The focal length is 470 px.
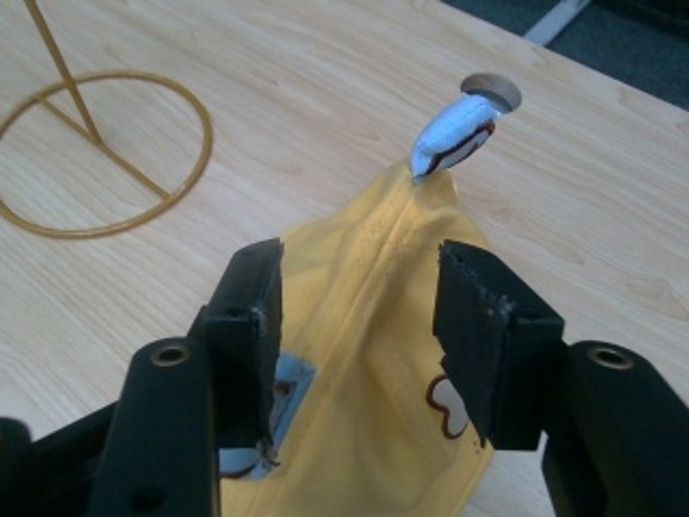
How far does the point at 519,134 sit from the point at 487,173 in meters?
0.052

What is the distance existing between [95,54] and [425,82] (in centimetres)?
27.7

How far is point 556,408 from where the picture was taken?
0.075 m

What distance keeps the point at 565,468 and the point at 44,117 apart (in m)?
0.400

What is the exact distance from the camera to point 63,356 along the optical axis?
25.1 centimetres

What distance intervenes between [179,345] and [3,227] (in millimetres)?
296

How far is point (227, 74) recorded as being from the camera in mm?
378

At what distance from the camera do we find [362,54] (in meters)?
0.403

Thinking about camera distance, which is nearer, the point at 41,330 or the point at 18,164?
the point at 41,330

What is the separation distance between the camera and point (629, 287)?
306 mm

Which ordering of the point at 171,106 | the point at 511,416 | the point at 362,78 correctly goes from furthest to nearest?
1. the point at 362,78
2. the point at 171,106
3. the point at 511,416

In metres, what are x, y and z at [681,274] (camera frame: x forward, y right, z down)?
(0.315, 0.216, 0.010)

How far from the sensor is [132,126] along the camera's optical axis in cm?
34.2

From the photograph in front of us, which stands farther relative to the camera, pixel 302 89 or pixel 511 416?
pixel 302 89

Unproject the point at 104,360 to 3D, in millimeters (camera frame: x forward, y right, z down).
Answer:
(252, -134, 57)

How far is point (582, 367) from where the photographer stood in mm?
68

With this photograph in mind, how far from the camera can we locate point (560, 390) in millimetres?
74

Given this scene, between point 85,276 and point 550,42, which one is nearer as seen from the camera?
point 85,276

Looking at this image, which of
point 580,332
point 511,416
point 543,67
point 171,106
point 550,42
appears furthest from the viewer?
point 550,42

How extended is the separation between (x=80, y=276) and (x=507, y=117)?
33.1 centimetres

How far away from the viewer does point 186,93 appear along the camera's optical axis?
0.360 m

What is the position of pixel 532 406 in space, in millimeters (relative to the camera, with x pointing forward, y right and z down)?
(79, 31, 24)

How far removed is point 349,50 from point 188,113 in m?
0.151
